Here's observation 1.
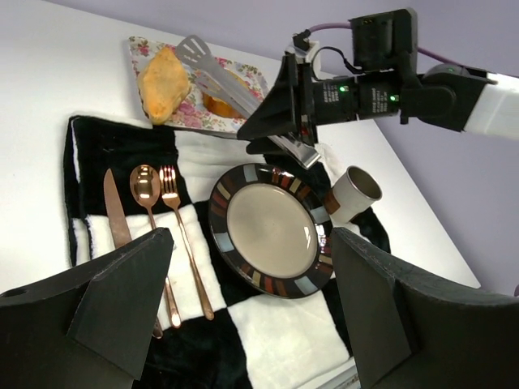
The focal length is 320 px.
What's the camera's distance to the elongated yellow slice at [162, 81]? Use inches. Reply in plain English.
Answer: Its depth is about 19.1 inches.
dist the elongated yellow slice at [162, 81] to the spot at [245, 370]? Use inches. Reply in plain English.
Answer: About 16.5 inches.
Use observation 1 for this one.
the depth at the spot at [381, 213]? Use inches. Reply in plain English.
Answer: Close to 26.8 inches.
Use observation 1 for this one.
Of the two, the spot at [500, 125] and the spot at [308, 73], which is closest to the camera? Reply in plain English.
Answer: The spot at [500, 125] is closest.
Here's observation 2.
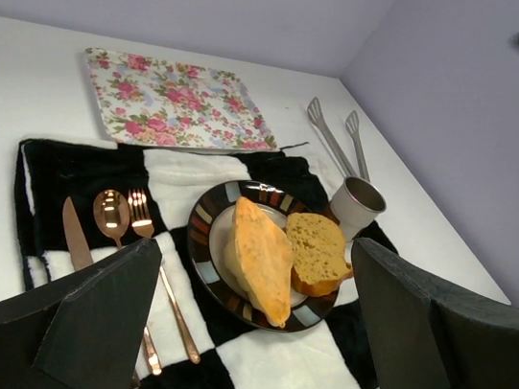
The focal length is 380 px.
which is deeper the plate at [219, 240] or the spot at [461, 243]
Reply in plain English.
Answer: The spot at [461, 243] is further away.
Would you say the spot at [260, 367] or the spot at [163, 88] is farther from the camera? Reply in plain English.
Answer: The spot at [163, 88] is the more distant one.
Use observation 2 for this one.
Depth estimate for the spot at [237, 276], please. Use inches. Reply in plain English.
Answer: Looks like 16.9 inches.
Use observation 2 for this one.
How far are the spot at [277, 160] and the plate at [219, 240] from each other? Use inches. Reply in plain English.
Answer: Estimated: 8.5 inches.
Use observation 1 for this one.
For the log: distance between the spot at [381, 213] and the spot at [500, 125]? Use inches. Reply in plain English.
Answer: They're about 14.7 inches apart.
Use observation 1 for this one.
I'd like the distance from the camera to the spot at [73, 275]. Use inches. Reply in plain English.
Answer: Roughly 3.4 inches from the viewpoint.
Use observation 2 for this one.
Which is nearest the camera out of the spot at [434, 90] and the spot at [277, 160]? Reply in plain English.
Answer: It looks like the spot at [277, 160] is nearer.
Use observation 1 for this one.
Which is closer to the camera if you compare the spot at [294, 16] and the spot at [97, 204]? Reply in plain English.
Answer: Going with the spot at [97, 204].
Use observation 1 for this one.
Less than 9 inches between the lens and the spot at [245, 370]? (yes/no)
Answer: No
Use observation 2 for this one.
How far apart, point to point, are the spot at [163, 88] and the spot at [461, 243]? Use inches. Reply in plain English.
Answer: Straight line: 26.6 inches.
